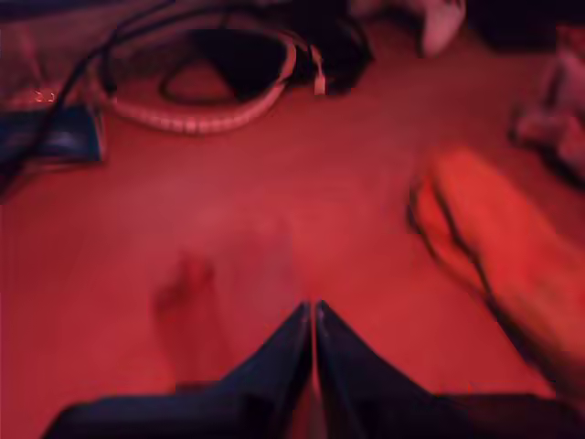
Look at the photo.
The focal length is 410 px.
Given the point at (127, 363) and the point at (287, 14), return the one closer to the camera.
(A) the point at (127, 363)
(B) the point at (287, 14)
A
Given the point at (88, 262) and the point at (237, 74), return the one closer to the camera.
(A) the point at (237, 74)
(B) the point at (88, 262)
B
Given the point at (569, 328) and the point at (236, 96), return the one closer to the camera.
(A) the point at (569, 328)
(B) the point at (236, 96)
A
Range to the point at (41, 257)?
(A) 207 cm
(B) 59 cm
(C) 31 cm
(D) 111 cm
C
distance the point at (236, 96) and the point at (287, 14)
(A) 25 cm
(B) 17 cm
(C) 12 cm
B
Between the point at (88, 262) and the point at (127, 363), what's the distance?
(A) 27 cm
(B) 16 cm
(C) 9 cm
C
